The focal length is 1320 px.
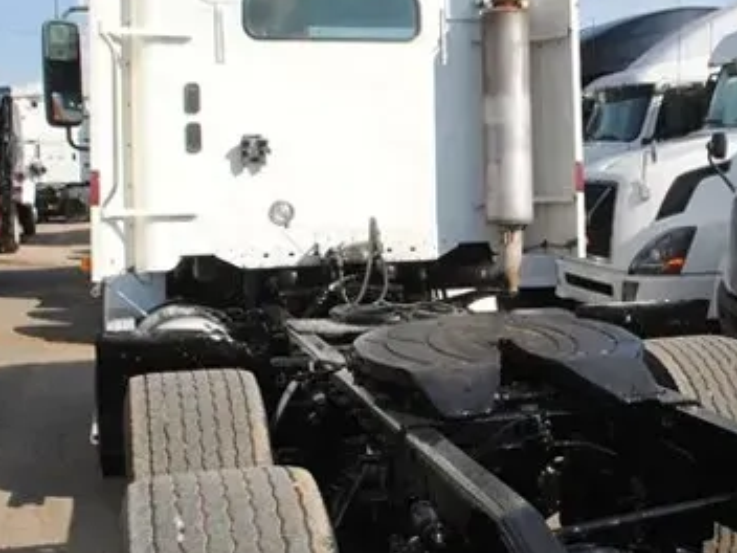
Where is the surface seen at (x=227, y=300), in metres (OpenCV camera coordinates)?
(-0.76, 0.13, 7.23)

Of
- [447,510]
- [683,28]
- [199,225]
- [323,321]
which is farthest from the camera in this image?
[683,28]

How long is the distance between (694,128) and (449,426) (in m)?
9.33

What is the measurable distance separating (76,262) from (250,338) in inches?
607

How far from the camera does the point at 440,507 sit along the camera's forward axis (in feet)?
10.8

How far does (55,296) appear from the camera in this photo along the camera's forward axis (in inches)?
637

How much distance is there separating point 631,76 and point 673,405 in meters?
11.5

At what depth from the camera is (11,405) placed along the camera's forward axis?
8.87m

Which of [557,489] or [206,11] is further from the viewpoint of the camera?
[206,11]

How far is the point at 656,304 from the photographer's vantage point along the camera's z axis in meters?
6.26

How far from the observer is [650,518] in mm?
3336

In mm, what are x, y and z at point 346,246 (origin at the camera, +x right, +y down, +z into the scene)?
(-114, -162, 7047)

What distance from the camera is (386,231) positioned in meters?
7.11

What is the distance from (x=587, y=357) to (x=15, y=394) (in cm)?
597

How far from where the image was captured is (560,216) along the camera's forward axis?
7.23 m

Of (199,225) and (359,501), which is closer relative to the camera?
(359,501)

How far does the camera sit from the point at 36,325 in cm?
1337

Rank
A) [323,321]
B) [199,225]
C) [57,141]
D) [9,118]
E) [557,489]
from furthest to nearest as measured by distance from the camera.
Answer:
[57,141], [9,118], [199,225], [323,321], [557,489]

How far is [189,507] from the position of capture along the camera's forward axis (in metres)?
3.11

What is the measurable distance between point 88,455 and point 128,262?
47.9 inches

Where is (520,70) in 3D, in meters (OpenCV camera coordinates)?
(0.79, -1.07, 6.79)

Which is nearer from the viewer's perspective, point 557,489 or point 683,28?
point 557,489

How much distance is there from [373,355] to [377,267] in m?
2.87
